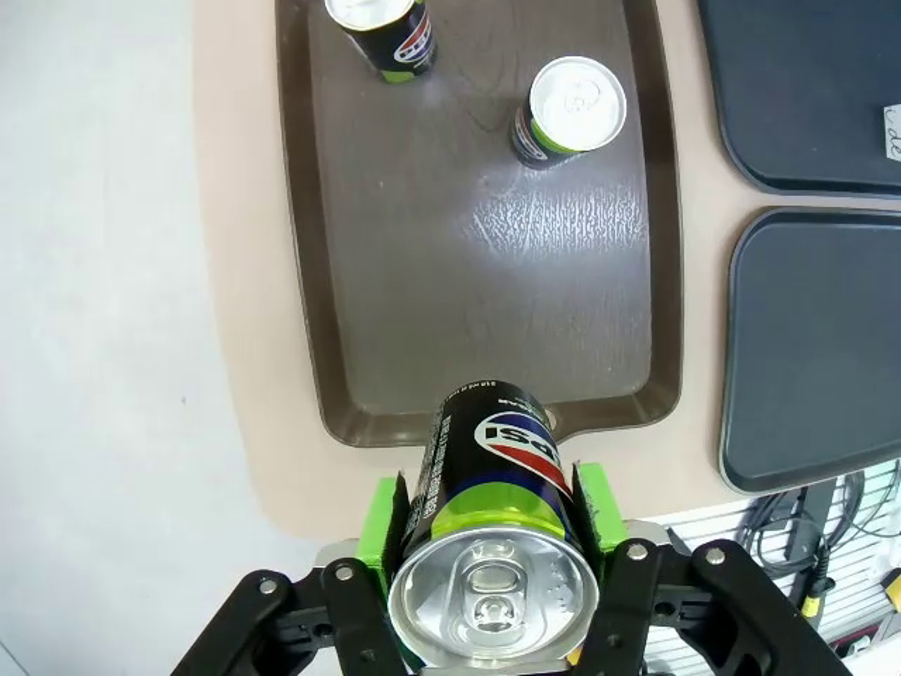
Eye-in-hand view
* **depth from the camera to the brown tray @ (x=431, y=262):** 383 millimetres.
